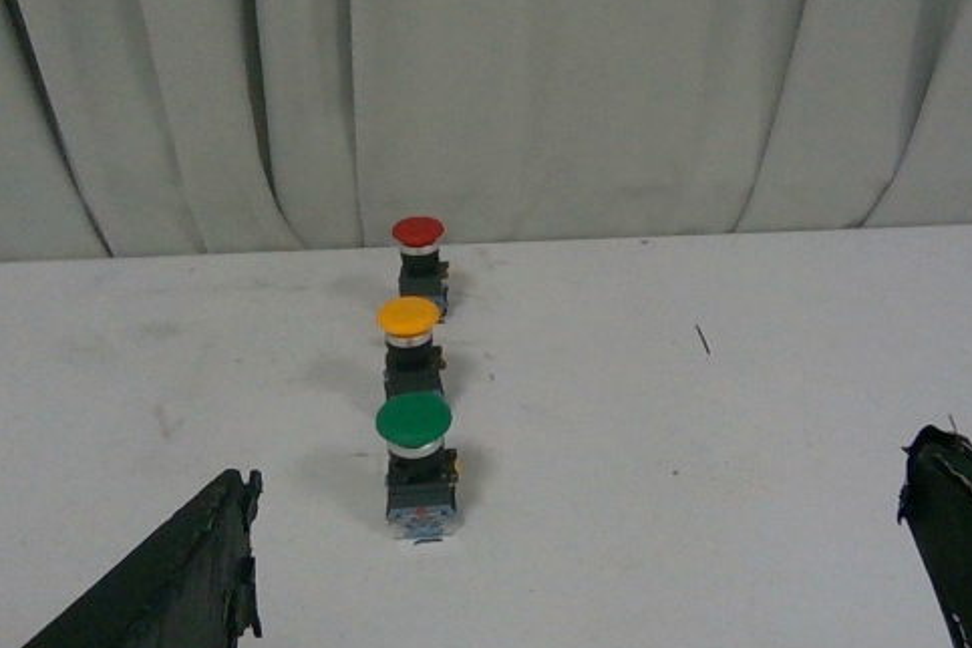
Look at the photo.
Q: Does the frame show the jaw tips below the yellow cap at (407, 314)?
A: Yep.
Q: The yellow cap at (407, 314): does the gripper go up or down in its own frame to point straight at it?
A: You'd move down.
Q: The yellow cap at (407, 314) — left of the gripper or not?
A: Yep
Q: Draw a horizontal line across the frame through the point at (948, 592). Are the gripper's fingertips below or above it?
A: The gripper's fingertips appear above the point at (948, 592) in the frame.
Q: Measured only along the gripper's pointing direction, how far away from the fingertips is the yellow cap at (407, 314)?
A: Around 33.5 cm to go.
